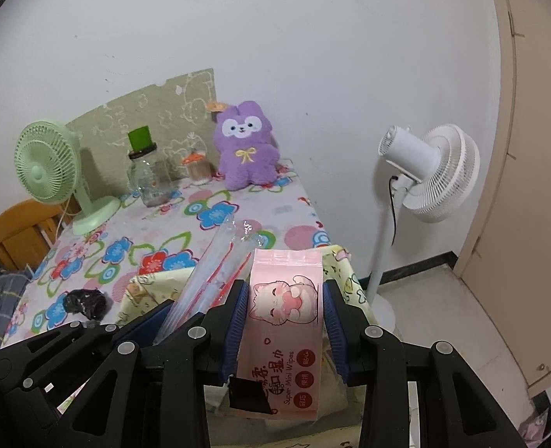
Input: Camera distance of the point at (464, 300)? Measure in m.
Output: Roughly 0.904 meters.
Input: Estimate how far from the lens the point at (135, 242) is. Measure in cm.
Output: I'd estimate 41.4 centimeters.
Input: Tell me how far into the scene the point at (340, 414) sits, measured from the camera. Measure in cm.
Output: Looks like 14.1 centimeters.
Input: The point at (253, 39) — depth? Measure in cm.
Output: It's about 46.1 centimeters away.
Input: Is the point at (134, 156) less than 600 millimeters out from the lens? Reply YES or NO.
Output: YES
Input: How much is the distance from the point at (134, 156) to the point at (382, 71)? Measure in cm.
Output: 68.2 centimeters or so.
